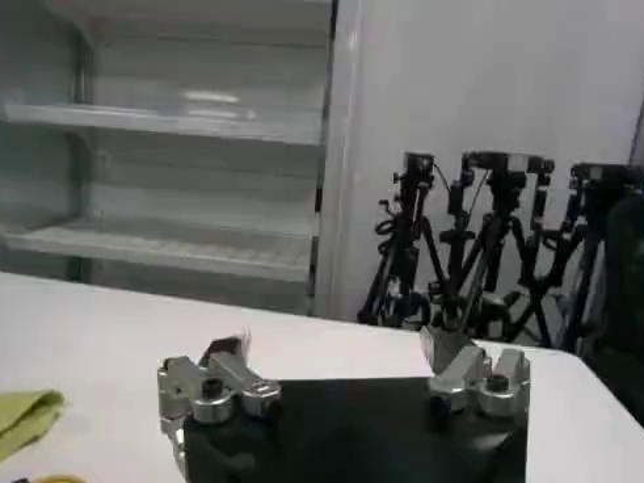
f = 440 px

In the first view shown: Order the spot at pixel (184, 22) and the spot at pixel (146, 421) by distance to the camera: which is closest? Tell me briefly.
The spot at pixel (146, 421), it seems.

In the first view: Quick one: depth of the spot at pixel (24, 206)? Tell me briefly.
Roughly 4 ft from the viewpoint.

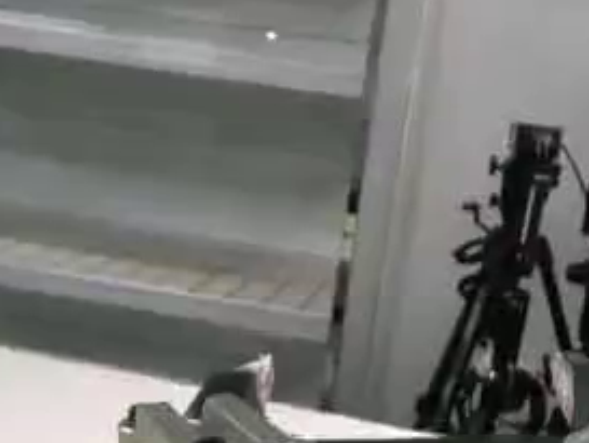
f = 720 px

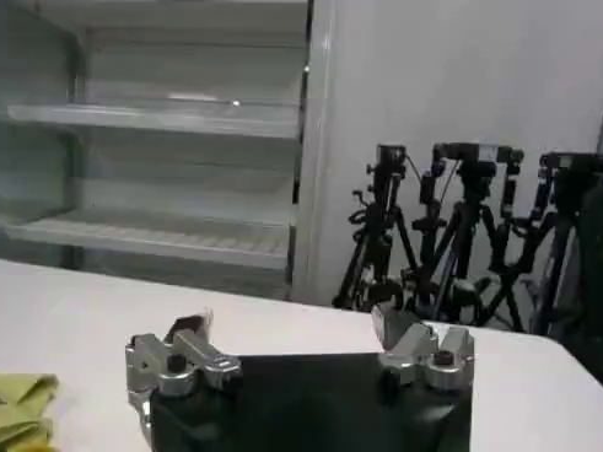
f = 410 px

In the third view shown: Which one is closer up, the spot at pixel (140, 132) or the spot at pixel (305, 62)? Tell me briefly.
The spot at pixel (305, 62), I think.

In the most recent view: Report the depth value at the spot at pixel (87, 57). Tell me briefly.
5 ft or so.

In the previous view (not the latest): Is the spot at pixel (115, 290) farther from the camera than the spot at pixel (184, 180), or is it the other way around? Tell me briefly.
The spot at pixel (184, 180) is farther.

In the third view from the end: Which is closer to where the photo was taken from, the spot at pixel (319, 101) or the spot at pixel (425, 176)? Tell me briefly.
Going with the spot at pixel (425, 176).

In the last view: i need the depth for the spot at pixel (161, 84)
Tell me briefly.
5 ft from the camera.

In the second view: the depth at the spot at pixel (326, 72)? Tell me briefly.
About 3 ft from the camera.

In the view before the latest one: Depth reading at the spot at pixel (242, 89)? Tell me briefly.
Somewhere near 5 ft.

